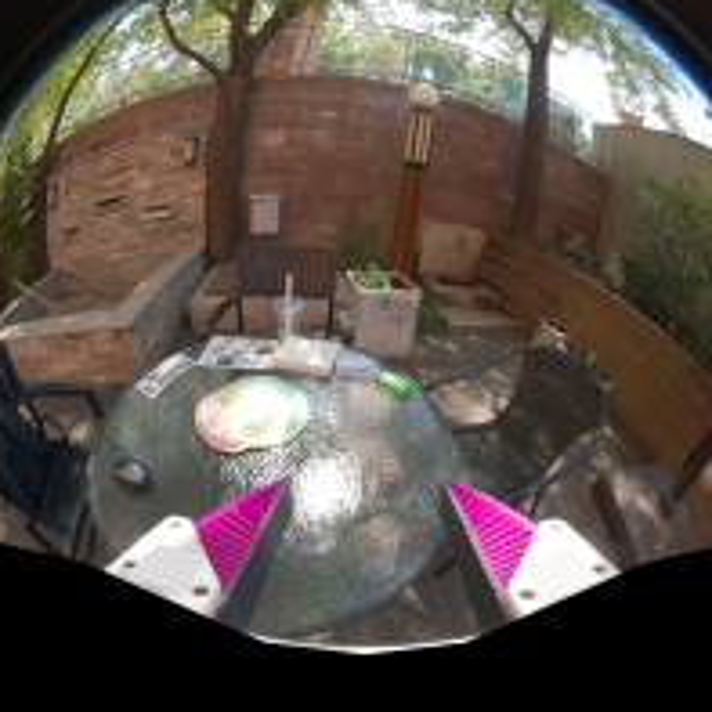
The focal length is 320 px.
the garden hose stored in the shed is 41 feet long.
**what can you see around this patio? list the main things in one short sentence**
there's a round glass table, some dark chairs, trees, a lamp post, a planter and a tall wall.

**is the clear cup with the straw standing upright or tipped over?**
standing upright

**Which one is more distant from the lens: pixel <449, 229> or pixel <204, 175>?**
pixel <449, 229>

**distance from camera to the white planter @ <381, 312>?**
approximately 2.07 m

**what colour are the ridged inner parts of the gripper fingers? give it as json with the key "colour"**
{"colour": "magenta"}

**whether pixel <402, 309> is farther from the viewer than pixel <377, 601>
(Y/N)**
Y

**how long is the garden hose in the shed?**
41 feet

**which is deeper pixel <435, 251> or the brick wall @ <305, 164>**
pixel <435, 251>

